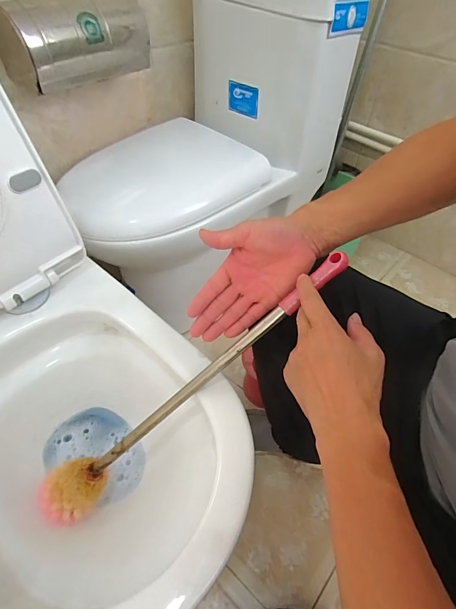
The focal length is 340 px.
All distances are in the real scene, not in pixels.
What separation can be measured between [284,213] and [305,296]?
596 millimetres

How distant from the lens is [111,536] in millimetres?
457

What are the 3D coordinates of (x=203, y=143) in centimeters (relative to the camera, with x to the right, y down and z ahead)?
(-5.3, -37.2, 81.1)

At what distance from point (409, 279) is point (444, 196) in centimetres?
82.9

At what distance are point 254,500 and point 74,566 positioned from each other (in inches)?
15.29

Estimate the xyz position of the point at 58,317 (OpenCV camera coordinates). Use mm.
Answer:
(-248, 21, 522)

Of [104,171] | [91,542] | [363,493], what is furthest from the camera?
[104,171]

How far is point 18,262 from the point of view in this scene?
1.606 feet

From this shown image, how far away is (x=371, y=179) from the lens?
1.262 ft

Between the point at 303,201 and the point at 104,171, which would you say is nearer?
the point at 104,171

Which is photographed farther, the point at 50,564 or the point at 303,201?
the point at 303,201

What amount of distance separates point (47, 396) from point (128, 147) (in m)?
0.56

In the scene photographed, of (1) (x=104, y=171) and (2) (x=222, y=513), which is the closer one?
(2) (x=222, y=513)

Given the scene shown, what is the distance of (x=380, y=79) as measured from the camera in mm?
995

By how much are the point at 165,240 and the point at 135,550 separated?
0.50 meters

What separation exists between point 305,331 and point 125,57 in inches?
27.79

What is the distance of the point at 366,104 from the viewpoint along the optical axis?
105.8cm

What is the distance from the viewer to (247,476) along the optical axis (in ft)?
1.25

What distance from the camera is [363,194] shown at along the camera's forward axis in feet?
1.26

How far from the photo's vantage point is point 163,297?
0.89 meters

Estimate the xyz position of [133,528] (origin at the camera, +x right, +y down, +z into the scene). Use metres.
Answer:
(-0.128, 0.310, 0.466)

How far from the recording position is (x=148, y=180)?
2.480 feet

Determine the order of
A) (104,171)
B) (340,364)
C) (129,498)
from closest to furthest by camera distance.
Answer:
(340,364)
(129,498)
(104,171)
